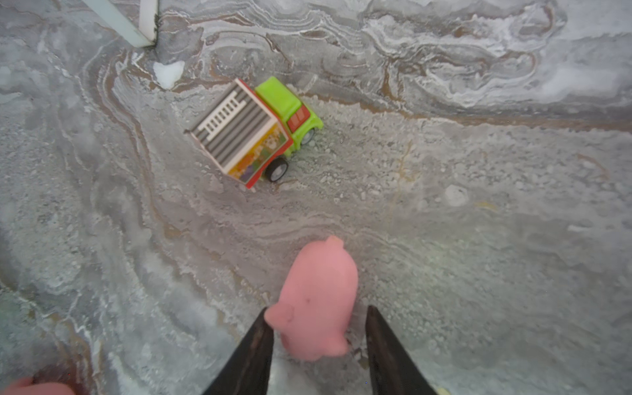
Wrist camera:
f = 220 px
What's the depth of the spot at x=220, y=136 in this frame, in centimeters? 8.7 centimeters
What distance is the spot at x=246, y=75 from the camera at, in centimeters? 13.1 centimeters
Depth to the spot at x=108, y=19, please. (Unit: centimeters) 11.9 centimeters
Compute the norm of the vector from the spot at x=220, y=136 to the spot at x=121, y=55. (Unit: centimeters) 12.3 centimeters
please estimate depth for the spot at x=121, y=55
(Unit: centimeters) 14.3 centimeters
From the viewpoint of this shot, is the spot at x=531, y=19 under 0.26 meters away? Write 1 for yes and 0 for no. 1
